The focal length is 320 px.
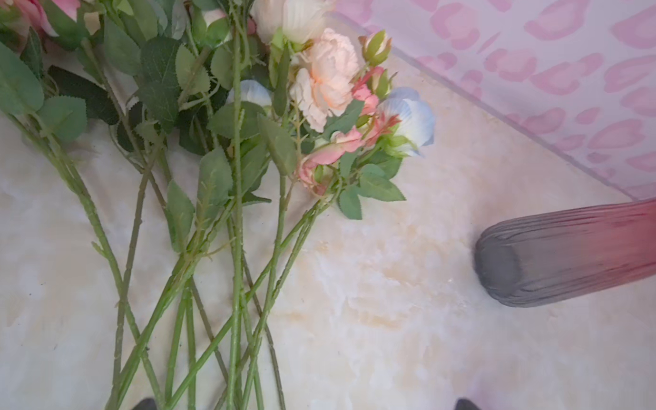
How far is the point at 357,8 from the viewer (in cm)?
47.7

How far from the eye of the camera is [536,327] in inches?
17.54

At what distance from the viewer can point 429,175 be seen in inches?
17.39

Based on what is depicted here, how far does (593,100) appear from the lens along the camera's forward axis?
0.549 meters

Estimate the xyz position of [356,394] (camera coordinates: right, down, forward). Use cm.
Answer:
(2.7, 17.4, 30.0)

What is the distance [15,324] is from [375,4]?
51.3 cm

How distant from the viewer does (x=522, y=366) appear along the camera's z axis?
41.1 centimetres

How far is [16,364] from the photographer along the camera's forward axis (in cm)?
19.6

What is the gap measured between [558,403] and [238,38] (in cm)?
55.0

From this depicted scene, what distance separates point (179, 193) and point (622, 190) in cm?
83.9

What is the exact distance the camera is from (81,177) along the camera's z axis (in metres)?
0.252

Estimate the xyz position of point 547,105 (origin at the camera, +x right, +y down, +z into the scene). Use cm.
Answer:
(35.5, -14.8, 56.9)

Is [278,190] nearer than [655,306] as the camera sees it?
Yes

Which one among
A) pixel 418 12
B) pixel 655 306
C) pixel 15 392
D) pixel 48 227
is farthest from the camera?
pixel 655 306

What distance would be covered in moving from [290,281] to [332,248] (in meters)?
0.060

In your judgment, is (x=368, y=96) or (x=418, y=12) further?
(x=418, y=12)

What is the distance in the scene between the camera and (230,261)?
285 mm

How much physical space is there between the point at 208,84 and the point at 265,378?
0.244m

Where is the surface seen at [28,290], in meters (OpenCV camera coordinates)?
(-0.220, 0.059, 0.212)

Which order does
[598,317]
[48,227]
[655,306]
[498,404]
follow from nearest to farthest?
[48,227]
[498,404]
[598,317]
[655,306]

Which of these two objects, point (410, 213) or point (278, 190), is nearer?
point (278, 190)

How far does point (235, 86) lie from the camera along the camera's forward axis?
26.9 cm

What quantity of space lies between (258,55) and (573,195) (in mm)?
577
